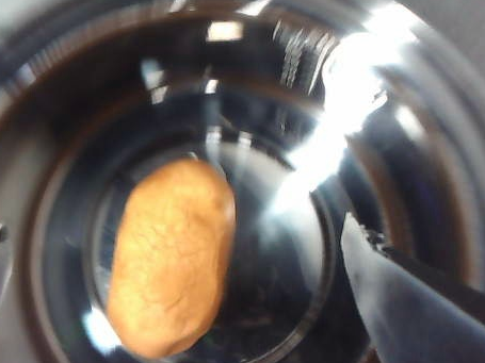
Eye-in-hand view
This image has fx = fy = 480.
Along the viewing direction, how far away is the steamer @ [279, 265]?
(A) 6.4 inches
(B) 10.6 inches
B
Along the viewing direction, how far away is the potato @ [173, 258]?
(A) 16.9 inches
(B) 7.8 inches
B
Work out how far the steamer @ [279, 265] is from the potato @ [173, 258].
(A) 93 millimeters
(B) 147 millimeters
A
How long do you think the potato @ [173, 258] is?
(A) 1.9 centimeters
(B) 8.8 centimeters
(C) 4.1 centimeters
B
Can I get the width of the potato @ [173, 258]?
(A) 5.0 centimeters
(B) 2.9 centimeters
A
